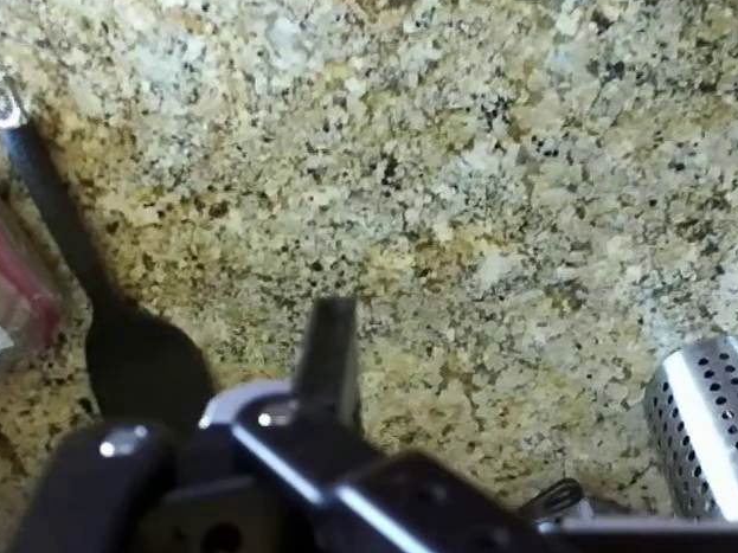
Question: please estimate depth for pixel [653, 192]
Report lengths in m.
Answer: Around 0.606 metres.

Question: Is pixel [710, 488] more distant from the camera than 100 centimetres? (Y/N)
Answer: N

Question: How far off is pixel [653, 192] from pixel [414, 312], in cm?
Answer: 19.9 centimetres

